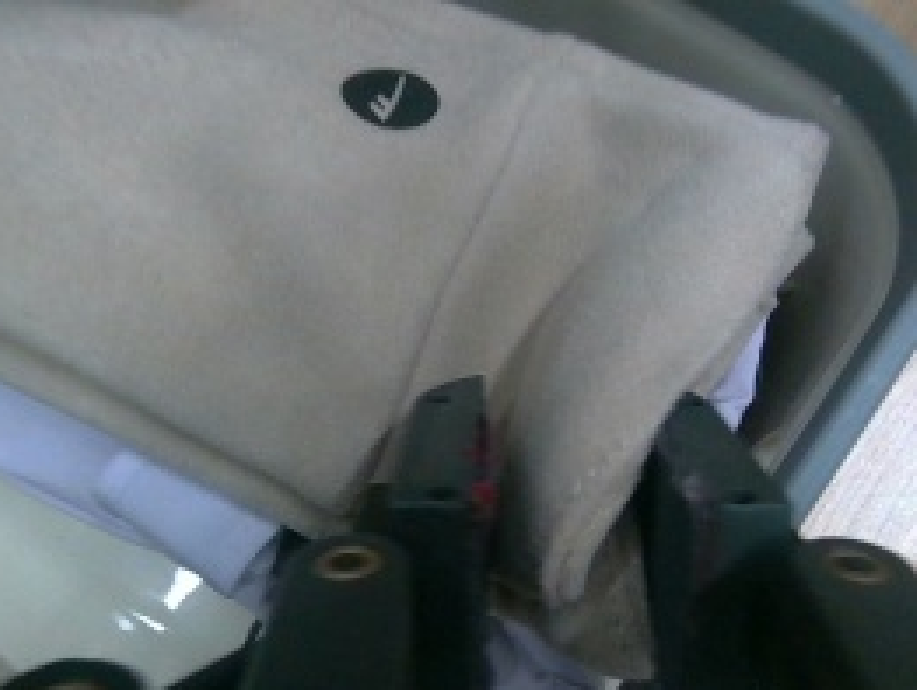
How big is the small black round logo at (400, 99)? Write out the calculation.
Physical size ≈ 1.5 cm
Edge pixels: (344, 99), (439, 99)
Size in pixels = 439 − 344 = 95 px
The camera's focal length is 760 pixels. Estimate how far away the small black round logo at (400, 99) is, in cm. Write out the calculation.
Depth = focal length × physical size ÷ size in pixels = 760 × 1.5 ÷ 95 = 12.0 cm
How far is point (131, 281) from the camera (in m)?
0.10
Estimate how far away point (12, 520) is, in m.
0.18
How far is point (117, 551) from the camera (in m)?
0.18
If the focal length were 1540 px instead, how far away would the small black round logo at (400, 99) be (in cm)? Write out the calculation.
Depth = focal length × physical size ÷ size in pixels = 1540 × 1.5 ÷ 95 = 24.3 cm
